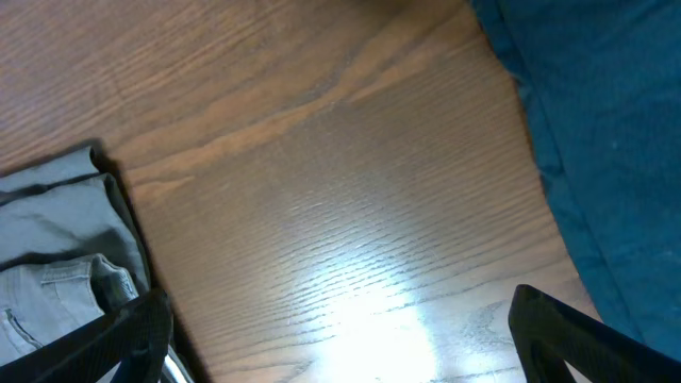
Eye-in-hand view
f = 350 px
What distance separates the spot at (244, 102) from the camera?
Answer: around 266 millimetres
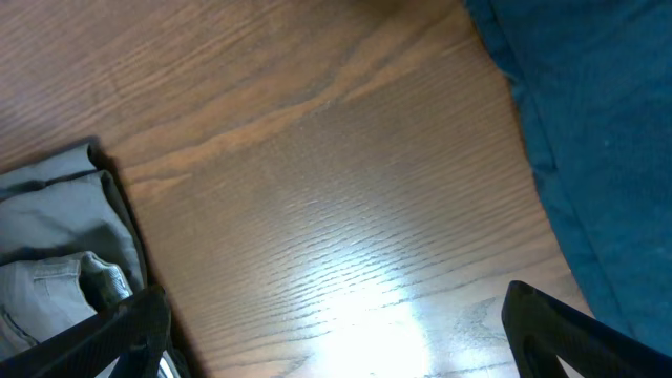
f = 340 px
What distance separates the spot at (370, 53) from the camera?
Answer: around 245 millimetres
